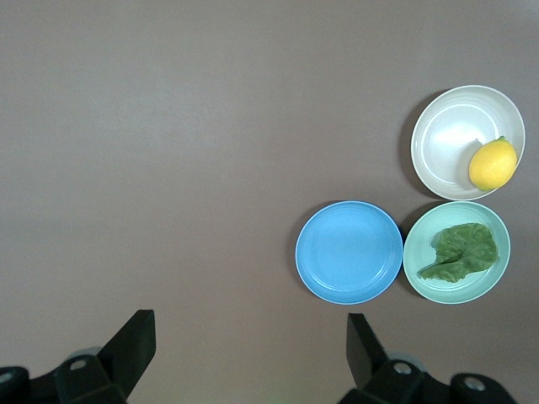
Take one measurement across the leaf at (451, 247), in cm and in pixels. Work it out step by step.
Real size ≈ 9.9 cm
Opposite edges: (444, 229), (464, 277)
Apparent size = √((464 - 444)² + (277 - 229)²) = 52 px
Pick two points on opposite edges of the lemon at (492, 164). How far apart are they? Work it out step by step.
Real size ≈ 6.7 cm
Opposite edges: (478, 150), (508, 180)
Apparent size = √((508 - 478)² + (180 - 150)²) = 42 px
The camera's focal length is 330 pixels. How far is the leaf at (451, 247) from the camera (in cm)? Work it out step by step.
Distance = focal length × real size / apparent size = 330 × 9.9 / 52 = 62.8 cm
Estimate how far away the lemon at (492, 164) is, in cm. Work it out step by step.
Distance = focal length × real size / apparent size = 330 × 6.7 / 42 = 52.6 cm
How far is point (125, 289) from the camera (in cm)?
62.9
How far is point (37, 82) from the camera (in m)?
0.57
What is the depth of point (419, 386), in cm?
9.8
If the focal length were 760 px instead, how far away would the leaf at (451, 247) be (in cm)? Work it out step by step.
Distance = focal length × real size / apparent size = 760 × 9.9 / 52 = 144.7 cm
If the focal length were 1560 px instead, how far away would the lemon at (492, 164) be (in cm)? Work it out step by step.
Distance = focal length × real size / apparent size = 1560 × 6.7 / 42 = 248.9 cm
